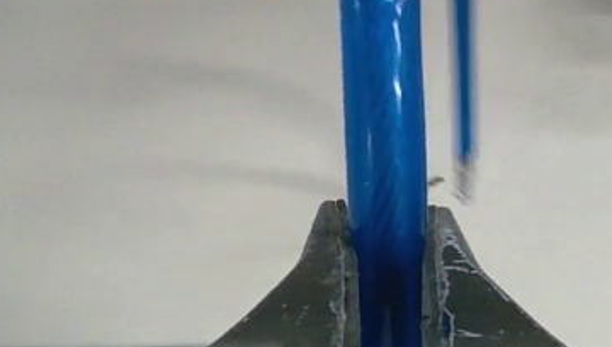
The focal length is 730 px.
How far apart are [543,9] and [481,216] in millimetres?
179

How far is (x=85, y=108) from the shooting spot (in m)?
0.705

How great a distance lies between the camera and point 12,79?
75.7 centimetres

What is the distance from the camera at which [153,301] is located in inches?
23.51

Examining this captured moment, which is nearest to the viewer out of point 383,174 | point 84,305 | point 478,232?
point 383,174

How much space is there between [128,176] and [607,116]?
0.400m

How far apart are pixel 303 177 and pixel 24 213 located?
26.3 centimetres

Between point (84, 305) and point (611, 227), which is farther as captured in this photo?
point (84, 305)

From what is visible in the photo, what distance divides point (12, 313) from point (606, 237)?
478mm

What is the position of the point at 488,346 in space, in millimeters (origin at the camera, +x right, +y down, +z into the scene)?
(20, 19, 78)

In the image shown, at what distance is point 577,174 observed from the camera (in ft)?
1.644

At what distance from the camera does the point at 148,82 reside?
2.254ft

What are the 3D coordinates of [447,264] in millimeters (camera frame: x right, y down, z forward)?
(21, 13, 106)

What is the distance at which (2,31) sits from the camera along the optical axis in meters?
0.790

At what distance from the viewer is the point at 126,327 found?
0.598 m

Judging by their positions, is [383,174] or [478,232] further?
[478,232]

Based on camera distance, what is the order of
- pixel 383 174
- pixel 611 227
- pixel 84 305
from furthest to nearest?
1. pixel 84 305
2. pixel 611 227
3. pixel 383 174

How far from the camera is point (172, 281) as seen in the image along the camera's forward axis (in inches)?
23.53

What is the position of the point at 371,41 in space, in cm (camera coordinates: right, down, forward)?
(1.0, -2.0, 11.0)

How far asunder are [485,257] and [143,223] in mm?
286

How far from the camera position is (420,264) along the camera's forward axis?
0.116 meters

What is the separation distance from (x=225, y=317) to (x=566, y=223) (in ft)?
0.857
